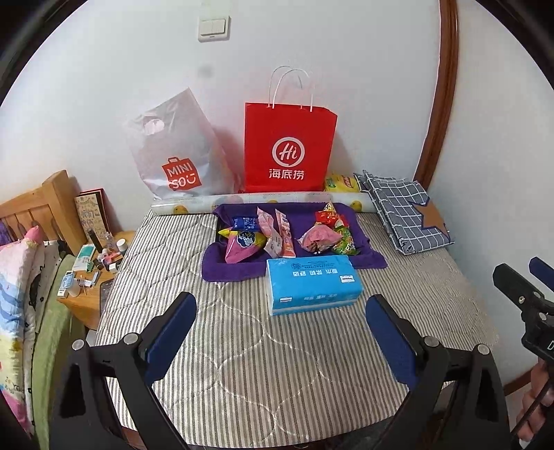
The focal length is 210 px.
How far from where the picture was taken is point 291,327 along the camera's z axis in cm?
33.4

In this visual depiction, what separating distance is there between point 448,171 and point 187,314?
891 millimetres

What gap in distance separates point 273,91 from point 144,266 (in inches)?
22.47

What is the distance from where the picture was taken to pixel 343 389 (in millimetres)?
252

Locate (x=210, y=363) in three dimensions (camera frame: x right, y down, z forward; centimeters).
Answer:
(-10.8, 19.5, 27.0)

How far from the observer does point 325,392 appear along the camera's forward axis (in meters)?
0.249

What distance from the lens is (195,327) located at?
1.022 feet

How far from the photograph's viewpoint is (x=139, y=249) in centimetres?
42.8

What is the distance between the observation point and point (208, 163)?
484mm

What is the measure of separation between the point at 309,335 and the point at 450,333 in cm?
32.0

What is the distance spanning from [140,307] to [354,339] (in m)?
0.391

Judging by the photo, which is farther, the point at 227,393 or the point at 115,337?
the point at 115,337

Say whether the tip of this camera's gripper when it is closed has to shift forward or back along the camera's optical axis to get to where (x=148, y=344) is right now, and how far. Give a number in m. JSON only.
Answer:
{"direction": "back", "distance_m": 0.069}

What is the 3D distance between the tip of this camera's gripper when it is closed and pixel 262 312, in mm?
244

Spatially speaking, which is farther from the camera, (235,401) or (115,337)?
(115,337)

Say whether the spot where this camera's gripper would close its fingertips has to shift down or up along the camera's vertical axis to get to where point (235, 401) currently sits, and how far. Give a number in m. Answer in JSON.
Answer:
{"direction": "down", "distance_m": 0.199}

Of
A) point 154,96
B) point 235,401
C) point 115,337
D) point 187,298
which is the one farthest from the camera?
point 154,96

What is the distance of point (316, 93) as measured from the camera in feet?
1.737

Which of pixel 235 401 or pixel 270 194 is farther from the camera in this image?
pixel 270 194

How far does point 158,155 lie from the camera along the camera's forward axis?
0.435 metres

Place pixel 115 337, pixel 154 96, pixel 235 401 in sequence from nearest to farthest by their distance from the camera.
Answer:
pixel 235 401 → pixel 115 337 → pixel 154 96

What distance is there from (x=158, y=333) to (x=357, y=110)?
735 mm

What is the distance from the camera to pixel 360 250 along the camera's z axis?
0.469 metres

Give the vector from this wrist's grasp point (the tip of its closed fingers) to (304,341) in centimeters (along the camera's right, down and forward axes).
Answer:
(3.7, 13.7, 18.4)

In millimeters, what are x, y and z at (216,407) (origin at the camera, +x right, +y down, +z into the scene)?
(-92, 242, 217)

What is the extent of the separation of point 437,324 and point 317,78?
711 mm

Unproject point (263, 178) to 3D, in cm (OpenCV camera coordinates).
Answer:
(-4.9, -15.9, 57.5)
